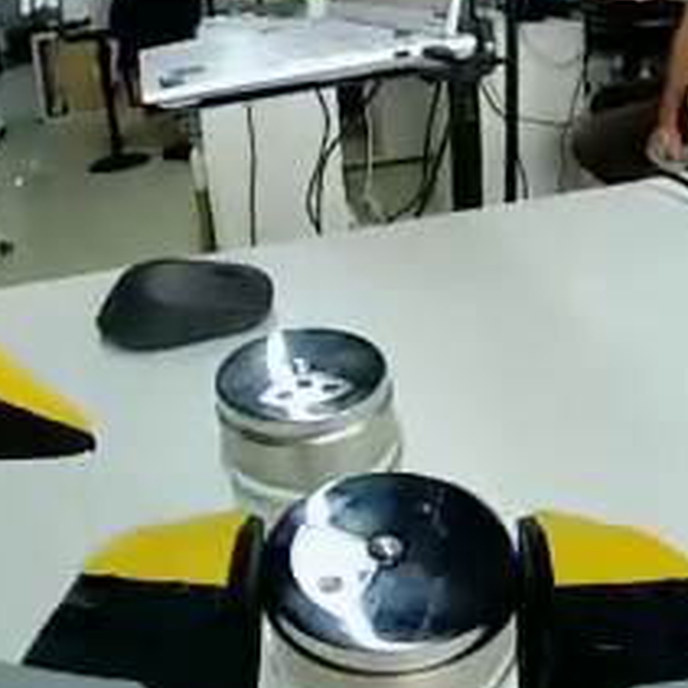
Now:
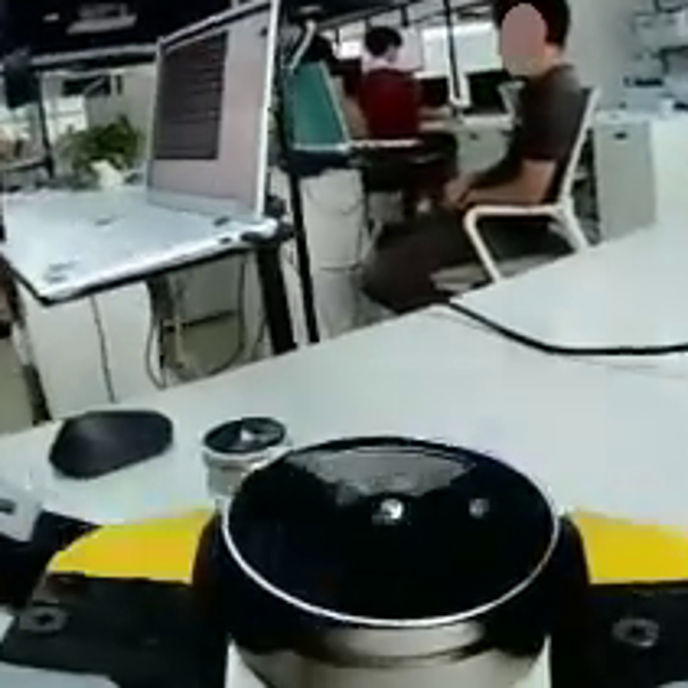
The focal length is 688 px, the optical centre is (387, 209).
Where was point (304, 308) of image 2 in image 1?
[505, 159]
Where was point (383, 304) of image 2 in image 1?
[590, 171]
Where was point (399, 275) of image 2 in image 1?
[611, 142]
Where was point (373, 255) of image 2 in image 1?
[586, 117]
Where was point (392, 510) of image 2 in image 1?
moved
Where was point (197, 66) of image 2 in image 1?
out of view
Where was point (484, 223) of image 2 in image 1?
out of view
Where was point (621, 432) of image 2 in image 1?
out of view
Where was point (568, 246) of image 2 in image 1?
out of view
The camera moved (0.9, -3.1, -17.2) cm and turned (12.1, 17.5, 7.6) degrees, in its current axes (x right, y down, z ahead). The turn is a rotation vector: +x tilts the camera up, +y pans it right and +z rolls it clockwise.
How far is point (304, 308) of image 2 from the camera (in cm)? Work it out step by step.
Match in image 1: (505, 159)
Lens distortion: small
Corrected for the turn = (505, 159) rotated by (-12.1, -17.5, -7.6) degrees = (295, 304)
Parallax in x = 295 - 304 = -9 px, too small to triangulate
Estimated depth ≈ 210.6 cm
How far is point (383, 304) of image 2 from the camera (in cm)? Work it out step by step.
Match in image 1: (590, 171)
Lens distortion: too large to triangulate
Estimated depth ≈ 211.4 cm
